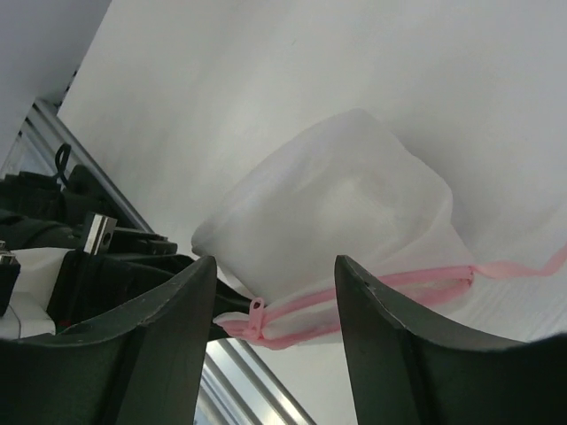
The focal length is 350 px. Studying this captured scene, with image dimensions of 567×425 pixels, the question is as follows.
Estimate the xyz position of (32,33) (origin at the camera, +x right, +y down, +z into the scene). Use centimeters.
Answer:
(-40.0, -29.1, 54.7)

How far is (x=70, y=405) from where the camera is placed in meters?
0.05

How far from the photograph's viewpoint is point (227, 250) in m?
0.21

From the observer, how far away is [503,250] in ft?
0.82

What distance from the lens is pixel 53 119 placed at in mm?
574

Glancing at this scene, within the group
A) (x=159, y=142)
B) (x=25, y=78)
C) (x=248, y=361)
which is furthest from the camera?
(x=25, y=78)

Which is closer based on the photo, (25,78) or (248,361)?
(248,361)

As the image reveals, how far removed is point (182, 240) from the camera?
0.41m

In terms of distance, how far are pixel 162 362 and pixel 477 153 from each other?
269 mm

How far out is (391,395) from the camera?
7.7 centimetres

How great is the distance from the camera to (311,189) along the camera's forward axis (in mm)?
203

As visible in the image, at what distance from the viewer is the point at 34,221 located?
0.19m

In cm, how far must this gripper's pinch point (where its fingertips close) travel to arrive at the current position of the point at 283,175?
6.9

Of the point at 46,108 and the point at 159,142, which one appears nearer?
the point at 159,142

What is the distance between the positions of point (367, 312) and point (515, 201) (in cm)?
21.3

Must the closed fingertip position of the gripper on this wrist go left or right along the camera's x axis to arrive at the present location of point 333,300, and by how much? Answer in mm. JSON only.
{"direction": "right", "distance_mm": 29}

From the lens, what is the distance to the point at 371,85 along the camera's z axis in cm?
31.3

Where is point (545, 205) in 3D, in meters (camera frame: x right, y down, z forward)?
(0.184, -0.007, 0.242)

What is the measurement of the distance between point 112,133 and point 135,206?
0.13 meters

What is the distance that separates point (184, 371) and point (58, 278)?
0.270ft

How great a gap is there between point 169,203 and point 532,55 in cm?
38.0

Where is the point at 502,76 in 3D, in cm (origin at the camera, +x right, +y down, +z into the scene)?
(16.8, -10.6, 26.2)

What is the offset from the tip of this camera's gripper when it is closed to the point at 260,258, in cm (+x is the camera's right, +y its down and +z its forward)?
(-1.0, 0.6, 6.2)

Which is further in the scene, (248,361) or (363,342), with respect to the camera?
(248,361)

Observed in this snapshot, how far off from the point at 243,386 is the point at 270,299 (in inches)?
7.16

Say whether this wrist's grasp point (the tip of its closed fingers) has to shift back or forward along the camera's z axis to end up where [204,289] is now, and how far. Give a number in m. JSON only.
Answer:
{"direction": "back", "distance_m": 0.024}

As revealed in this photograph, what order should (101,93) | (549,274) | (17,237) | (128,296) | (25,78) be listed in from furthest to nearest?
(25,78) → (101,93) → (549,274) → (17,237) → (128,296)
